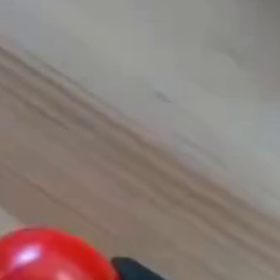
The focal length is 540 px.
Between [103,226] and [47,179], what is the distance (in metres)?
0.018

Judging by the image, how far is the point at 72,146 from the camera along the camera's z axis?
12.9 cm

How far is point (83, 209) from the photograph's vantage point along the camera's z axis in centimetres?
13.0

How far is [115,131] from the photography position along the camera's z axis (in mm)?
131

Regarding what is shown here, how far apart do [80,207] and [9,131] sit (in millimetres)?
25

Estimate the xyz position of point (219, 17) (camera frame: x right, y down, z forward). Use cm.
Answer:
(1.7, -2.7, 13.3)

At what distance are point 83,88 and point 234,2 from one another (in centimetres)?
3.8

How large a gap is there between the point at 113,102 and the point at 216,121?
2.4 centimetres

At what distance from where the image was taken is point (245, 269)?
13.9cm

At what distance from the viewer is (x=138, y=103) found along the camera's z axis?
13.1 cm

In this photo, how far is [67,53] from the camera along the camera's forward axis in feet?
0.416

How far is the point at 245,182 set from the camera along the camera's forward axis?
137 mm

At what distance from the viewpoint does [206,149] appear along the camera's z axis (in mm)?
135

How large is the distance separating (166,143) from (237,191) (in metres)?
0.020

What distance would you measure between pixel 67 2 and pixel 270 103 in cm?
5.2

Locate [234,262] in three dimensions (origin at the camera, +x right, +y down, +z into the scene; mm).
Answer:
(22, 30, 138)

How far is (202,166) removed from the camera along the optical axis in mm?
135

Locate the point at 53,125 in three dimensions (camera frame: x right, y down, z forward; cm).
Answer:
(-2.0, -0.4, 12.7)
